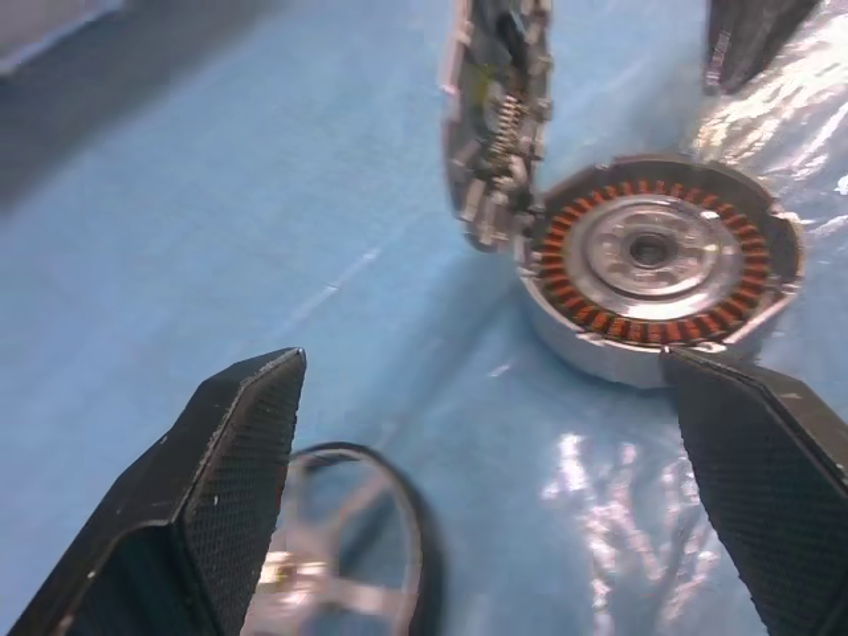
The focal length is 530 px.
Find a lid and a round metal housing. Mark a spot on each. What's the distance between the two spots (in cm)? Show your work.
Lid: at (498, 60), depth ≈ 16.1 cm
Round metal housing: at (660, 251), depth ≈ 17.8 cm
Gap across the image ≈ 8.1 cm
Depth gap = 17.8 - 16.1 = 1.7 cm
Straight-line distance = sqrt(gap across the image^2 + depth gap^2) = sqrt(8.1^2 + 1.7^2) = 8.3 cm
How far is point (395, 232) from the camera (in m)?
0.241
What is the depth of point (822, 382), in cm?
16.3
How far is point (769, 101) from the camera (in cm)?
24.1
